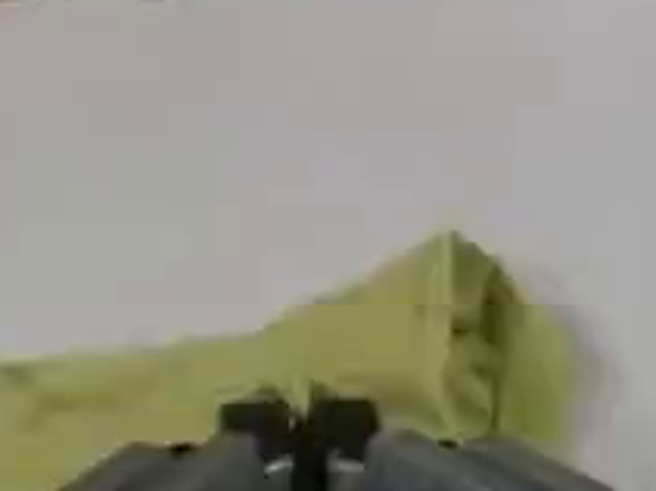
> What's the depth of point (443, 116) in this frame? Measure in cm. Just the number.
44.3
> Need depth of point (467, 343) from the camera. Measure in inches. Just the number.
11.9
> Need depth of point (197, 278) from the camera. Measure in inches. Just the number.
14.2
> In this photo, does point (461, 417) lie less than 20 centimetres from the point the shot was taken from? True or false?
False.
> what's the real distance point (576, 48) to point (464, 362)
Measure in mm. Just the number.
239
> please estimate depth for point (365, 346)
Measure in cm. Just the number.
31.1
